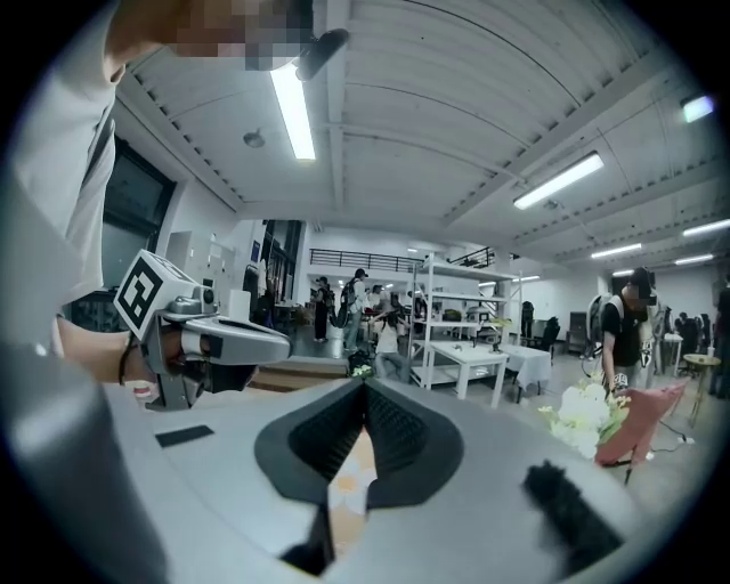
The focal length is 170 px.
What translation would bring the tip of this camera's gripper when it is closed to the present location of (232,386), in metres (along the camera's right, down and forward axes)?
(-0.154, 0.057, 0.049)

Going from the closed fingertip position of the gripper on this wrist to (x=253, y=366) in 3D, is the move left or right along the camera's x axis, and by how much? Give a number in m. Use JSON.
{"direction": "left", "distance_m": 0.122}

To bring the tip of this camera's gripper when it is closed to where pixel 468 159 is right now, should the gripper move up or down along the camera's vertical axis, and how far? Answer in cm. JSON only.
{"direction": "up", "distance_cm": 161.2}

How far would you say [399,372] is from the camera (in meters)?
2.531

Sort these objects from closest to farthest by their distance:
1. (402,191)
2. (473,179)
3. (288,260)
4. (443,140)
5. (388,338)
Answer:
(443,140), (473,179), (402,191), (388,338), (288,260)

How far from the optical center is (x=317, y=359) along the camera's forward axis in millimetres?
2694

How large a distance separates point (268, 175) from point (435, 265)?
2.715 metres

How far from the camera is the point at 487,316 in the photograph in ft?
8.649

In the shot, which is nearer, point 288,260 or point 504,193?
point 504,193

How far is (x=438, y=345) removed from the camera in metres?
2.119

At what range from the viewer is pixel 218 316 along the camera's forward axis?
17.0 cm

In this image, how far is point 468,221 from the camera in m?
2.950

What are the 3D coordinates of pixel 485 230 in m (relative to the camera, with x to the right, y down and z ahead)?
(2.501, -1.334, 3.140)

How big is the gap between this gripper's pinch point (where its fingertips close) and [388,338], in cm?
286.7

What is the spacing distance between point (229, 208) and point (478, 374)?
513.1 centimetres

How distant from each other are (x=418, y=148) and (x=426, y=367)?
9.083 ft

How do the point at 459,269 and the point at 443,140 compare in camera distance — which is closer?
the point at 443,140

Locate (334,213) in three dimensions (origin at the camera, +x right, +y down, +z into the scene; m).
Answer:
(-0.583, -1.358, 2.744)

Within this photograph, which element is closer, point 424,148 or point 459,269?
point 424,148

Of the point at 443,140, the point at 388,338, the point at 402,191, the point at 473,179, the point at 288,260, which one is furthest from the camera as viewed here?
the point at 288,260

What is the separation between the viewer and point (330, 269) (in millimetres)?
4442

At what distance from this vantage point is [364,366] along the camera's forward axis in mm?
2520

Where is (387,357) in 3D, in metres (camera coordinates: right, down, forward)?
(0.307, 1.077, 2.736)

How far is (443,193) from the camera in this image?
2.253 metres

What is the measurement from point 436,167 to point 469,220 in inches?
62.14

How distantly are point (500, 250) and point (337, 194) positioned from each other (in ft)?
11.624

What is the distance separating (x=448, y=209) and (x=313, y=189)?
2278mm
